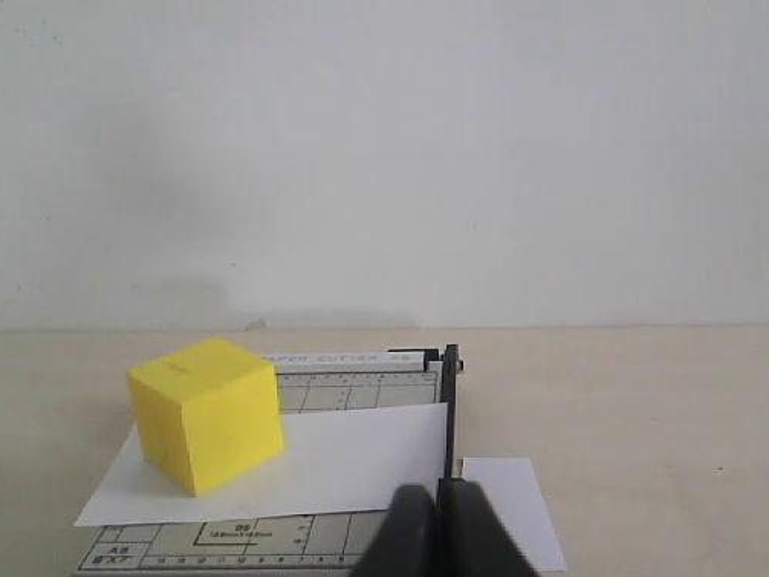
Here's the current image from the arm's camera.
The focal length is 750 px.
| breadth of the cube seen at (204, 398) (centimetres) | 8 |
